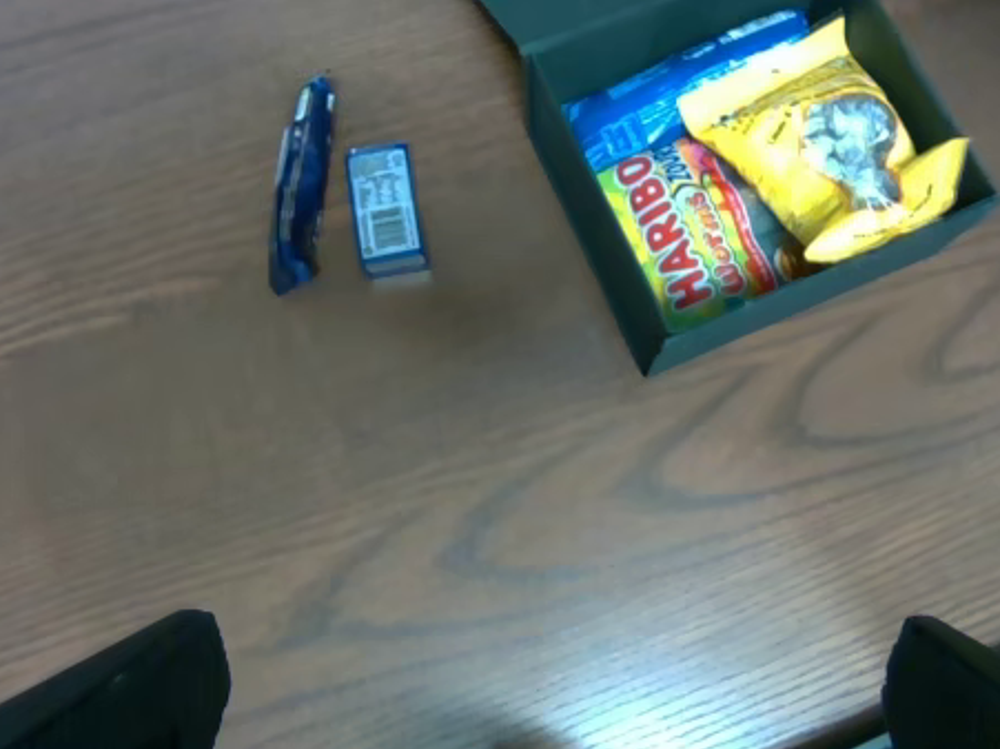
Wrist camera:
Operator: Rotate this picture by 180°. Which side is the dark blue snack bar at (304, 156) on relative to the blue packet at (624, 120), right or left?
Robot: right
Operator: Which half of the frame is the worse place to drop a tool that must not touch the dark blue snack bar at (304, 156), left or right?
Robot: left
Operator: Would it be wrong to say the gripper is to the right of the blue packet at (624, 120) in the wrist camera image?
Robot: yes
